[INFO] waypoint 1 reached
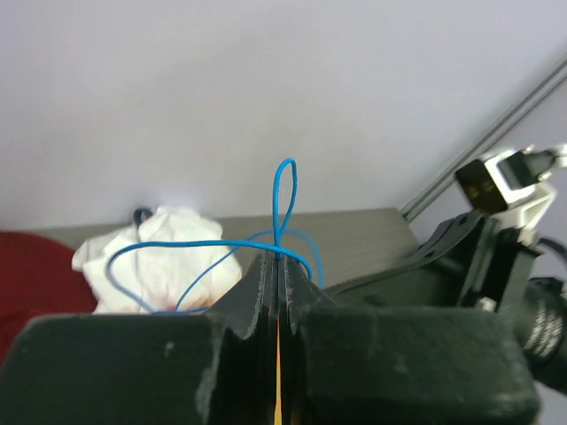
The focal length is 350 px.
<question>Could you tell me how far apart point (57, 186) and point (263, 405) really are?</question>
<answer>Straight line: 18.7 in.</answer>
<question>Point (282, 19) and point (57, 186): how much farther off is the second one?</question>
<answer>Something like 2.6 in.</answer>
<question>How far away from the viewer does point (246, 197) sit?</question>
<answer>Depth: 24.2 in.</answer>
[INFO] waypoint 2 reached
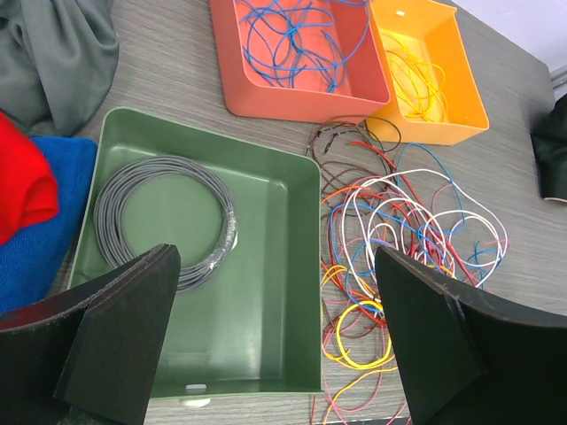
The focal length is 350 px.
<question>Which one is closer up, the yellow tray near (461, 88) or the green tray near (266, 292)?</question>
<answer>The green tray is closest.</answer>
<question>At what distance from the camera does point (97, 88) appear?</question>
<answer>About 10.8 in.</answer>
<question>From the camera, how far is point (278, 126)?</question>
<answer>Maybe 15.2 in.</answer>
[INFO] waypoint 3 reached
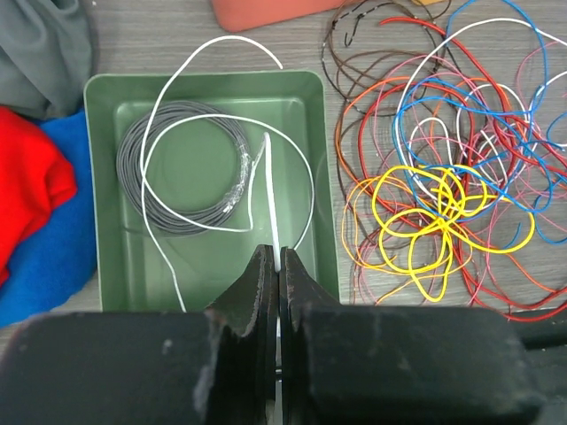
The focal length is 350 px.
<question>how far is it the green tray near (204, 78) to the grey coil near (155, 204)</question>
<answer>Roughly 4.6 in in a straight line.</answer>
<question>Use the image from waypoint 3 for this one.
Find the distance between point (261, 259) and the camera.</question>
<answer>Roughly 4.8 in.</answer>
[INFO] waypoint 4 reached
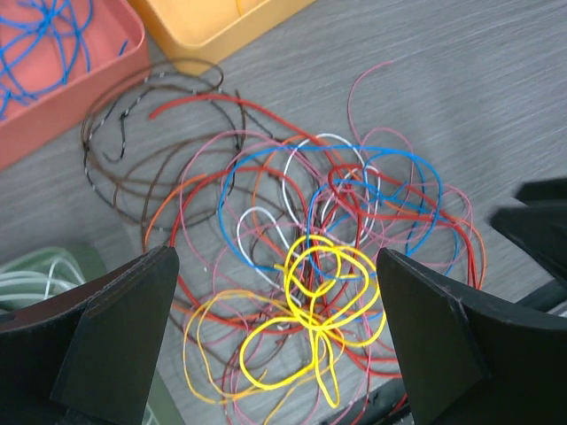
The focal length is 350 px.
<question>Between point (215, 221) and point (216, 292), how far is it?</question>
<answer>approx 2.3 in</answer>
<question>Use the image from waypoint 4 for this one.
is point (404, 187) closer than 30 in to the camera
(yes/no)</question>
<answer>yes</answer>
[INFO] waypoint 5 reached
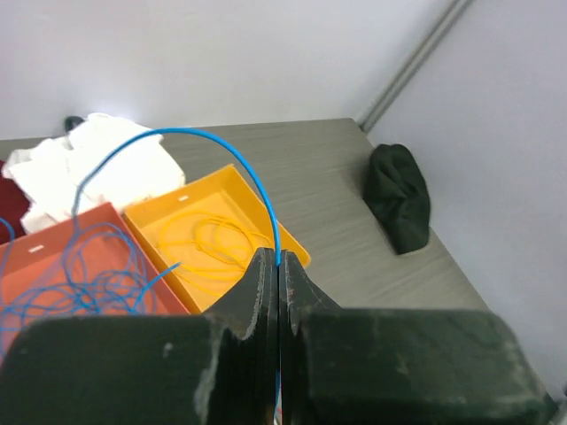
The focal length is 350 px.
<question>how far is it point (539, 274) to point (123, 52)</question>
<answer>Straight line: 31.7 in.</answer>
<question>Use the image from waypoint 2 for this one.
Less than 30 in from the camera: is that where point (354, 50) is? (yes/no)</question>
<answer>yes</answer>
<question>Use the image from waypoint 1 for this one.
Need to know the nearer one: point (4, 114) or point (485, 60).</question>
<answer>It's point (4, 114).</answer>
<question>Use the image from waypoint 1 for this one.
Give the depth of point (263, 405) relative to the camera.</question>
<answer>I'd estimate 2.8 in.</answer>
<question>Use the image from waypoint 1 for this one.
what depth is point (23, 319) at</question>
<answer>14.9 in.</answer>
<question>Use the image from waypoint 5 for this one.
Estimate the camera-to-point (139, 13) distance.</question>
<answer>Roughly 17.2 in.</answer>
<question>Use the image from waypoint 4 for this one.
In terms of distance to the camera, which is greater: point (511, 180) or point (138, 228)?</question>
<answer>Point (511, 180) is the more distant one.</answer>
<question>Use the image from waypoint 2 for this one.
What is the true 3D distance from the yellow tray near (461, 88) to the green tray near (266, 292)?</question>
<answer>Around 16.9 in, point to point.</answer>
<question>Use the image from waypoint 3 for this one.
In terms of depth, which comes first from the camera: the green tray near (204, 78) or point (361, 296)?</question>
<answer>That would be the green tray near (204, 78).</answer>
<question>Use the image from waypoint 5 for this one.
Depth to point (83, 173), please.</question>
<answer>17.6 in or so.</answer>
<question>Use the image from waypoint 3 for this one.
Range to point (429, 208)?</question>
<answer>Around 12.7 in.</answer>
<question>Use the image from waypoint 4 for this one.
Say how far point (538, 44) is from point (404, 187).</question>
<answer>Roughly 9.5 in in a straight line.</answer>
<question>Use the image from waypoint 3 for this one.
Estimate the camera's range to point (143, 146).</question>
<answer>Depth: 11.9 in.</answer>
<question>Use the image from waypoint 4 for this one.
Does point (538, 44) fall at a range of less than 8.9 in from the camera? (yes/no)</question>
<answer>no</answer>
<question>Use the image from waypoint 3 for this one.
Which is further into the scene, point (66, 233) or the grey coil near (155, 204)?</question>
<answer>I'd go with the grey coil near (155, 204).</answer>
